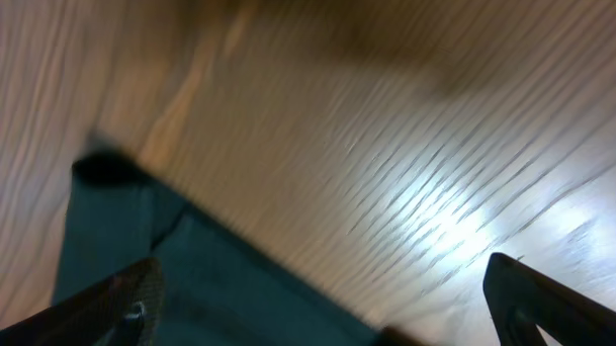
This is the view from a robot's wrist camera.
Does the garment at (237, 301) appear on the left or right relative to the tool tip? I'd say left.
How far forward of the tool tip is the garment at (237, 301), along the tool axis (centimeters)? 9.0 cm along the approach axis.
